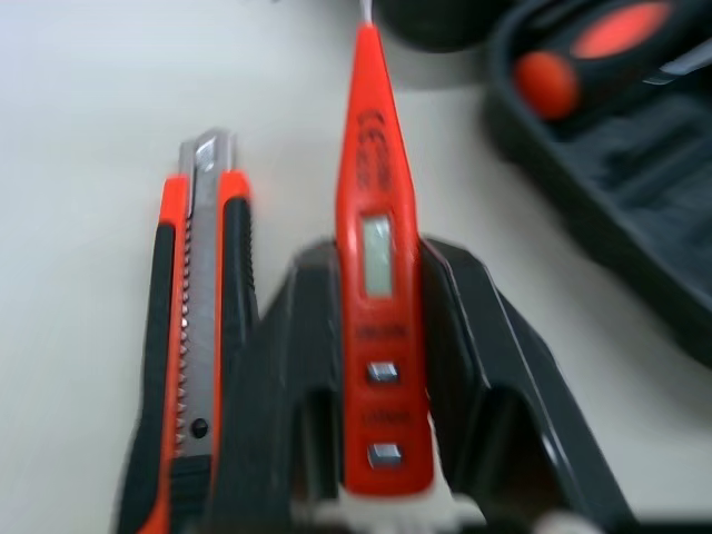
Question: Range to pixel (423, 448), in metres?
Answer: 0.073

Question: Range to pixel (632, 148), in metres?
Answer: 0.149

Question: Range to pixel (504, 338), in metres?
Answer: 0.062

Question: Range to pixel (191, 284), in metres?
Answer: 0.136

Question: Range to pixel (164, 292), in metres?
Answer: 0.136

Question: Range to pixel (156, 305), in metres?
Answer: 0.135

